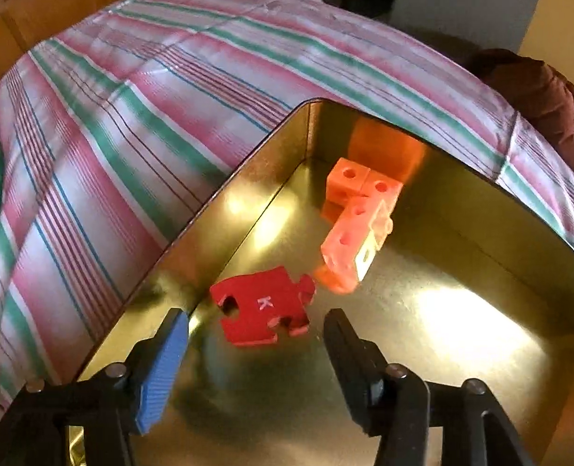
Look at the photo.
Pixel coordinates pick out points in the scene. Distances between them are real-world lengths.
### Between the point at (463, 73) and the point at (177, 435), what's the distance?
40.6 cm.

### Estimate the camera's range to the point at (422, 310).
14.4 cm.

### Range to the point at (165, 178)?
18.6 cm.

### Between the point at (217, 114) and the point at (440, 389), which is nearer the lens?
The point at (440, 389).

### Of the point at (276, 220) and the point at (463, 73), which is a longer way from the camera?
The point at (463, 73).

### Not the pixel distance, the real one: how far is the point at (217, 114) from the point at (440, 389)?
22.5 cm.

